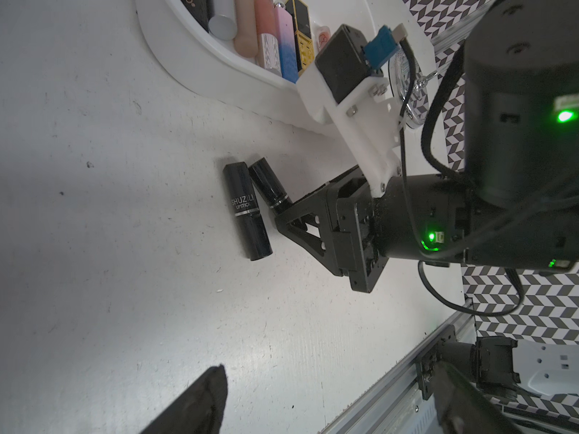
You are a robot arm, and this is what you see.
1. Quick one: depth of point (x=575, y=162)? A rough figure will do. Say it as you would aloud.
Seven centimetres
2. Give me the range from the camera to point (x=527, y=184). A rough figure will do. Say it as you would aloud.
Nine centimetres
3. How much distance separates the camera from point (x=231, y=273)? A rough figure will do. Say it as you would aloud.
Twenty-one centimetres
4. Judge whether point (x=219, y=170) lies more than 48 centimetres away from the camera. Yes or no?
No
